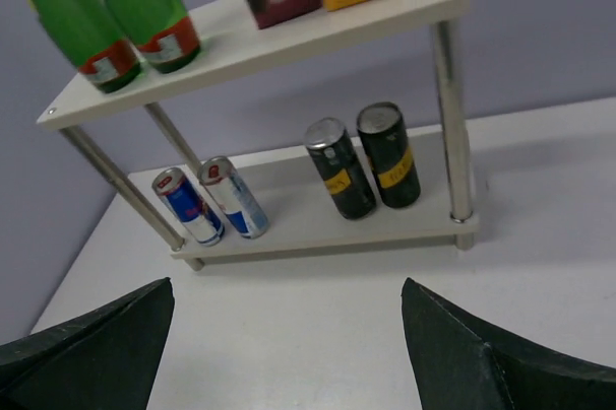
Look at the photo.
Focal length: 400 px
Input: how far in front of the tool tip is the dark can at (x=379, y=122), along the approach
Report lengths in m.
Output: 0.326 m
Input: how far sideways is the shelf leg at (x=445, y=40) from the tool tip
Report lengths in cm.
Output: right: 12.9 cm
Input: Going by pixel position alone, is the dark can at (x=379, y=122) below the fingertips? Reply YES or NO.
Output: NO
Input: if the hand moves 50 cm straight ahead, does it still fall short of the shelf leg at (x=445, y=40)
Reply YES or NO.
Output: NO
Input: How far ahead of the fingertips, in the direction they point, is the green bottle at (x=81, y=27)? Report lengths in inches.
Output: 13.5 in
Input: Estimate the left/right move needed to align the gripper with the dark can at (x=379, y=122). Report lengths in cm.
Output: right: 9.7 cm
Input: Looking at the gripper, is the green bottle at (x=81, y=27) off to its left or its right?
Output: left
